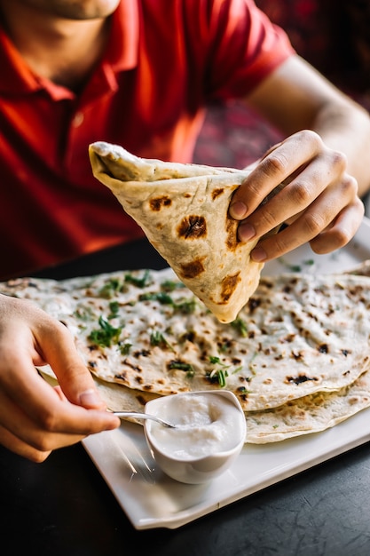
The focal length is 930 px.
Question: How far is the grilled flatbread located at (186, 222) from where the picture was taken in cm? Tell me briefly.
Answer: Depth: 67.3 cm.

Question: In this picture, how far from the camera is the surface at (94, 65) in cm? Tell me briefly.
Answer: Around 95.0 cm.

Question: How far does the metal spoon lie from the point of view of this shot in cm? Answer in a sentence.
Answer: That's 64.5 cm.

Question: By how much does the camera's distance to the surface at (185, 375) exceed its distance to the surface at (201, 474) in cm? Tell me briefly.
Answer: Approximately 11.1 cm.

Question: Estimate how far the white ceramic bowl located at (196, 433) lies from the metal spoon located at (144, 417) in the physical scene. Measure in cm. Answer in a sentence.
Answer: They're about 3.8 cm apart.

Question: At what distance from the camera does the white ceramic bowl appear in cm? Tell me briefly.
Answer: Around 64.1 cm.

Question: Estimate the camera's range to the surface at (334, 442). Measure in cm. Tell me briefly.
Answer: 66.8 cm.

